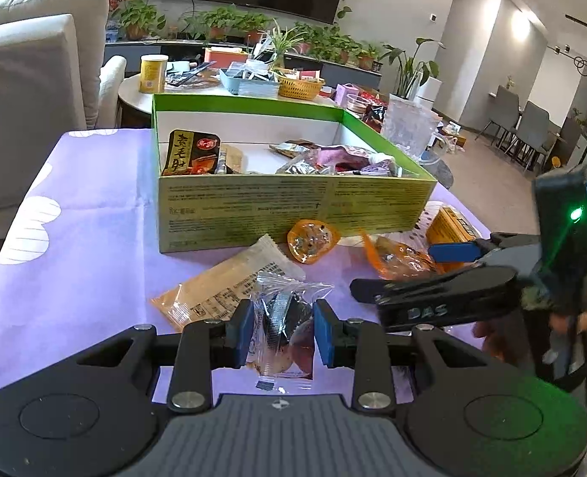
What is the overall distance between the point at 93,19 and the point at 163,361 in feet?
2.026

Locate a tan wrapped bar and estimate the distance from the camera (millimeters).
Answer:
[220,289], 209 millimeters

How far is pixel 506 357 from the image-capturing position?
163 millimetres

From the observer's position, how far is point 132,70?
5.810 ft

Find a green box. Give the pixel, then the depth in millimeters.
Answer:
[292,207], 257 millimeters

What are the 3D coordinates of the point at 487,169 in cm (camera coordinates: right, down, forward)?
(201.6, -69.9, 279.5)

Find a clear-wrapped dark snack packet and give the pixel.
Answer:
(287,322)

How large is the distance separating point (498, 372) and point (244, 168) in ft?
1.121

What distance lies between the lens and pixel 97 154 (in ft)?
1.043

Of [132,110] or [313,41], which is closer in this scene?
[132,110]

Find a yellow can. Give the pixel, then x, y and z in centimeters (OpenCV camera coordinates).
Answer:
(151, 73), at (-41.3, -48.7, 78.0)

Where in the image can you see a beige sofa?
[13, 77]

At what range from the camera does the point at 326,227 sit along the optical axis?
27.9cm

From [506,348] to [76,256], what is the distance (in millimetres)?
313

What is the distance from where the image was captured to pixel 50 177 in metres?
0.262

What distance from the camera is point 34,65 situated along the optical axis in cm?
30.9

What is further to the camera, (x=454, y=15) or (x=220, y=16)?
(x=454, y=15)

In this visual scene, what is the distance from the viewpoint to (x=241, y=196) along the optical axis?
0.753ft

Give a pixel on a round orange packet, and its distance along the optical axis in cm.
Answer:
[312,239], 26.9 cm

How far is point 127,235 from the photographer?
23.6 centimetres

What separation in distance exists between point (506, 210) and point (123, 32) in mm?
3152

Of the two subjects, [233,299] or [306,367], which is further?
[233,299]

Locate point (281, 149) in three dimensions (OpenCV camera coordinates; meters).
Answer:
(-0.015, -0.115, 0.403)
